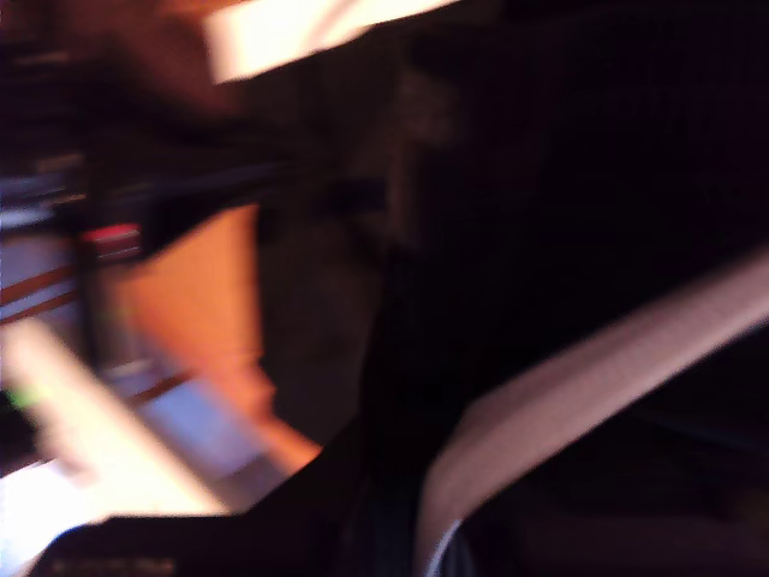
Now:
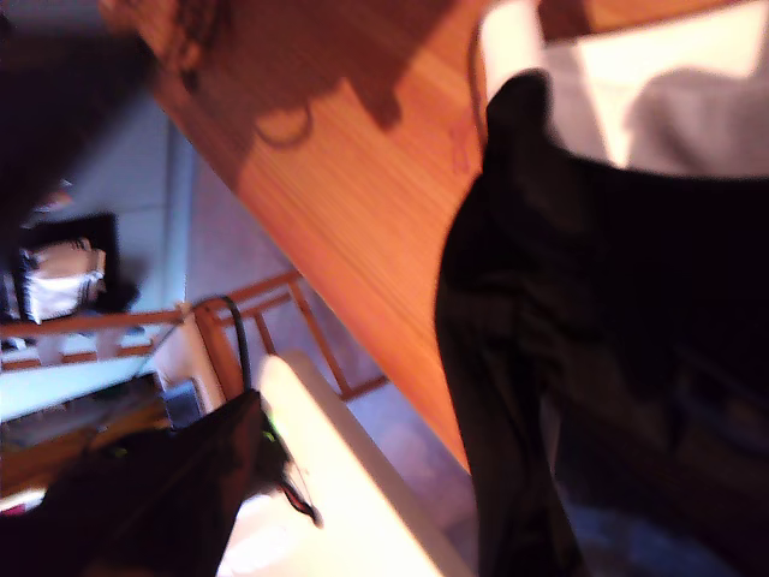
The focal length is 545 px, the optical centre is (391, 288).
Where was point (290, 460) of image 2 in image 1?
[45, 430]
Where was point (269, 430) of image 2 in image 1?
[19, 403]
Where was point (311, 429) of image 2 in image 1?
[63, 392]
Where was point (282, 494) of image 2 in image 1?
[43, 469]
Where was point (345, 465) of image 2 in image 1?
[101, 421]
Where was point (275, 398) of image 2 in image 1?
[21, 367]
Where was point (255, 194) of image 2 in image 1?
out of view
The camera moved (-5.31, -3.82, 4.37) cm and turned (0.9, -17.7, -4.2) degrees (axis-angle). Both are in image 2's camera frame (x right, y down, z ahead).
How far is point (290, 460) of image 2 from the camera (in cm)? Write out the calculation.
In image 1: (45, 430)
Lens distortion: small
Corrected for the turn = (45, 430) rotated by (-0.9, 17.7, 4.2) degrees = (239, 403)
Disparity in y = 403 - 460 = -57 px
Pixels from centre = 403 - 288 = 115 px
Depth = (focal length * move down - pixels from centre * move ahead) / disparity = (545 * (-3.82) - 115 * 4.37) / (-57) = (-2081.9 - 502.55) / (-57) = -2584.45 / (-57) = 45.3 cm
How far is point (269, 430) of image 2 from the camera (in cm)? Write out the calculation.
In image 1: (19, 403)
Lens distortion: small
Corrected for the turn = (19, 403) rotated by (-0.9, 17.7, 4.2) degrees = (221, 377)
Disparity in y = 377 - 430 = -53 px
Pixels from centre = 377 - 288 = 89 px
Depth = (focal length * move down - pixels from centre * move ahead) / disparity = (545 * (-3.82) - 89 * 4.37) / (-53) = (-2081.9 - 388.93) / (-53) = -2470.83 / (-53) = 46.6 cm
